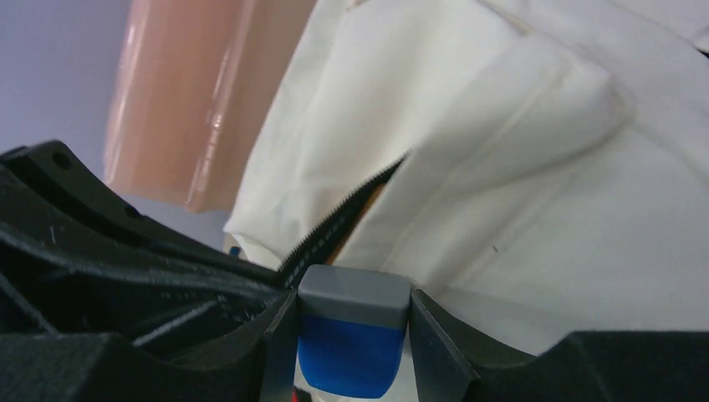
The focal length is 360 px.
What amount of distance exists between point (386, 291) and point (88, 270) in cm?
10.6

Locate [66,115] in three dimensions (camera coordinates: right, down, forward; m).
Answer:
(-0.458, -0.140, 0.557)

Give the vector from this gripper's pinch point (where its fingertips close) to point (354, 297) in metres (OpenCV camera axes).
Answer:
(0.000, -0.002, -0.011)

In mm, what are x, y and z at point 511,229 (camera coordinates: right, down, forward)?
(58, 9, 140)

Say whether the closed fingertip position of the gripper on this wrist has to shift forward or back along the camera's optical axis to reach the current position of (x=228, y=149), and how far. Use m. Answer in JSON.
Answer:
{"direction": "forward", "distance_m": 0.324}

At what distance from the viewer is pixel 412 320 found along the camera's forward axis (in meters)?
0.129

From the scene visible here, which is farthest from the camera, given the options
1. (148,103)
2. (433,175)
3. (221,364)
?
(148,103)

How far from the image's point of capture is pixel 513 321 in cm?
14.1

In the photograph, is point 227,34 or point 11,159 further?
point 227,34

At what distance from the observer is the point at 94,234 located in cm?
13.1

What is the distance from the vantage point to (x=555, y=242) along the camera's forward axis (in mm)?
131

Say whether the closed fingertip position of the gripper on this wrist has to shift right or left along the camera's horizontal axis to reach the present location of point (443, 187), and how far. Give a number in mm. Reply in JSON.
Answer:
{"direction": "right", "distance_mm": 34}

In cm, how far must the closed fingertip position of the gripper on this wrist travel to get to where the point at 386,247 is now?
2.4

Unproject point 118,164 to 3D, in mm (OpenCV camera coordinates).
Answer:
(-285, -48, 421)

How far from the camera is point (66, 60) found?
547mm

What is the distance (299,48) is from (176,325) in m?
0.233

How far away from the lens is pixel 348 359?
14.6 cm

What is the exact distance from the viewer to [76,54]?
553mm

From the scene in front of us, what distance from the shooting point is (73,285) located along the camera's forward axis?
5.16 inches

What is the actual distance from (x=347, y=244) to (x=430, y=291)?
4.0 cm

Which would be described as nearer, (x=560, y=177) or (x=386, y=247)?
(x=560, y=177)

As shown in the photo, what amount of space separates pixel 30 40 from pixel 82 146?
158mm

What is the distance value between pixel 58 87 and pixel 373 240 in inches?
25.28

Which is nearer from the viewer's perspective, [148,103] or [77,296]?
[77,296]

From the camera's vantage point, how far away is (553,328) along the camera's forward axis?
0.131 metres

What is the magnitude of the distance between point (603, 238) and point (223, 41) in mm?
439

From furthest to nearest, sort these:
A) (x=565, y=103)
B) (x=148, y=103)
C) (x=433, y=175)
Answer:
(x=148, y=103) → (x=433, y=175) → (x=565, y=103)
